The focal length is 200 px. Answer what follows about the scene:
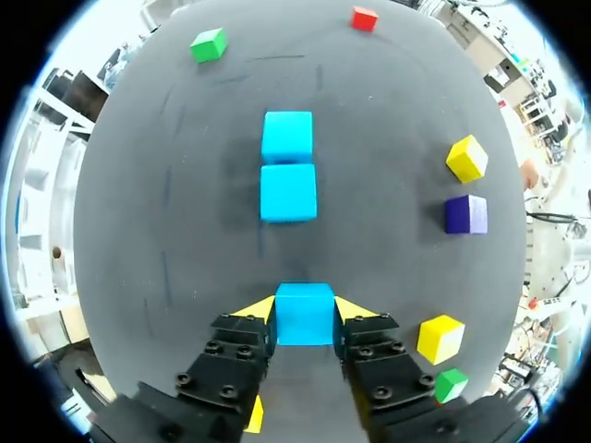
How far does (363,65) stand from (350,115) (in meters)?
0.08

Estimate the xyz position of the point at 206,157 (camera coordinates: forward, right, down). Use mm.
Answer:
(133, -77, -54)

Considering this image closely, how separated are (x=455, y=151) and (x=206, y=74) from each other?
26.1 centimetres

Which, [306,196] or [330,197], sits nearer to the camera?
[306,196]

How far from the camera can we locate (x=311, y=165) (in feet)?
0.35

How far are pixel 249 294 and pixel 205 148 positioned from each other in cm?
11.9

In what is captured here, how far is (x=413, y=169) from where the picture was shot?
139 mm

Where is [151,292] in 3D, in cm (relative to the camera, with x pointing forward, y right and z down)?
(12.3, -13.2, 5.8)

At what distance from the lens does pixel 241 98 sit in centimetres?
13.8

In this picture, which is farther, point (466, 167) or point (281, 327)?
point (466, 167)

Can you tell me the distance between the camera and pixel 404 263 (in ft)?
0.44

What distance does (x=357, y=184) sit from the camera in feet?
0.45

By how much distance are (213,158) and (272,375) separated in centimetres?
18.0

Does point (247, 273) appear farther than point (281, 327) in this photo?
Yes

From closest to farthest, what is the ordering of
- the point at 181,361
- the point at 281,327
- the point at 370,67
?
1. the point at 281,327
2. the point at 181,361
3. the point at 370,67

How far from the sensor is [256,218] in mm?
131

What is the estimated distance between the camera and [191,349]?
0.12 metres

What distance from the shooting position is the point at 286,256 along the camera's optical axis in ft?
0.43

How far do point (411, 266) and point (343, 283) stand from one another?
57 mm

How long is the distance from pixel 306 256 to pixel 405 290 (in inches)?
3.31

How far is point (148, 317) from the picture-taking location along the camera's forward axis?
0.395 feet

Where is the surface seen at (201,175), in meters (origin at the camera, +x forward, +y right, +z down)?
(0.132, -0.079, -0.038)

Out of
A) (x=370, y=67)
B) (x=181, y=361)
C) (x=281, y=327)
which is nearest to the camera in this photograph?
(x=281, y=327)
